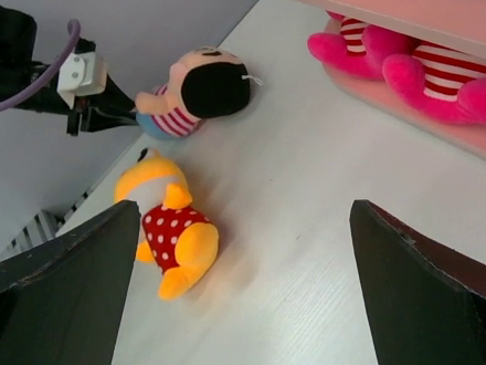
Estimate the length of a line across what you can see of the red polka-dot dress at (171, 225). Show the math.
Actual size ~ 6.5 cm
Endpoints: (152, 252), (186, 207)
Size in the image = sqrt((186 - 152)**2 + (252 - 207)**2) = 56 px
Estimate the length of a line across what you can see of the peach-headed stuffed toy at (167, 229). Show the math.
Actual size ~ 15.9 cm
Endpoints: (130, 168), (198, 280)
Size in the image = sqrt((198 - 130)**2 + (280 - 168)**2) = 131 px
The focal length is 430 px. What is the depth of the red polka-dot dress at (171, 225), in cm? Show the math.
Depth = focal length * actual size / size in the image = 430 * 6.5 / 56 = 49.9 cm
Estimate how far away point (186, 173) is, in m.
0.616
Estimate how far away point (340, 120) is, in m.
0.521
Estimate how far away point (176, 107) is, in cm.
57.7
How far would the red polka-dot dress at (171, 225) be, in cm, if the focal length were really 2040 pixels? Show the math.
Depth = focal length * actual size / size in the image = 2040 * 6.5 / 56 = 236.8 cm
